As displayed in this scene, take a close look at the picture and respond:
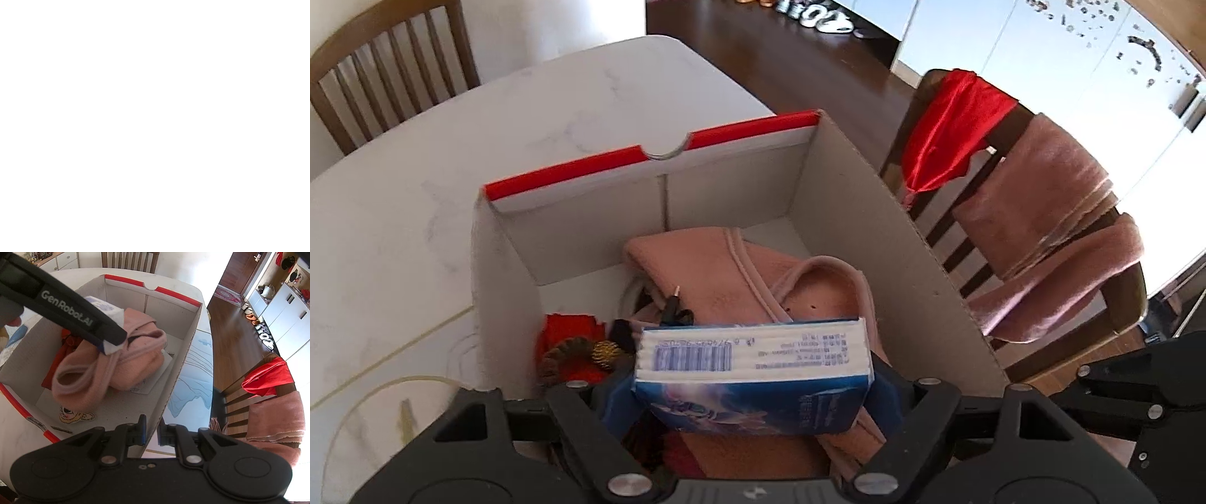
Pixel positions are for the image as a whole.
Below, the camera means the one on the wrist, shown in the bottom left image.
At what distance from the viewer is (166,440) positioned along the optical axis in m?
0.096

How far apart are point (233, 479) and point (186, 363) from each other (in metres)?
0.254

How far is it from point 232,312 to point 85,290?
2268 millimetres

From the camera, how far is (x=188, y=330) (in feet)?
0.865

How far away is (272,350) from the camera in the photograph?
1536mm

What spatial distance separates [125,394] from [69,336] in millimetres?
132

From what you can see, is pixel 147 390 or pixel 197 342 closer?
pixel 147 390

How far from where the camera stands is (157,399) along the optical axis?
239mm

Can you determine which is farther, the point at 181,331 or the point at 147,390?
the point at 181,331

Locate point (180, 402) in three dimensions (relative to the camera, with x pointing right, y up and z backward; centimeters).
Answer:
(4.8, -3.0, -24.3)

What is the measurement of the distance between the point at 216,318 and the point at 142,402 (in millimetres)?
1837

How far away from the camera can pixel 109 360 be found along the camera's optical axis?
142mm

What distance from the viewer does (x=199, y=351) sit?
0.981 ft

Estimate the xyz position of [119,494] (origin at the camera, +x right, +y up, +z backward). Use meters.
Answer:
(-0.011, -0.037, -0.037)

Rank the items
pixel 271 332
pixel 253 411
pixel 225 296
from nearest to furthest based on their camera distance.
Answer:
pixel 253 411 < pixel 271 332 < pixel 225 296

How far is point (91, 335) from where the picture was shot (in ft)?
0.303

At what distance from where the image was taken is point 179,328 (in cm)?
28.9
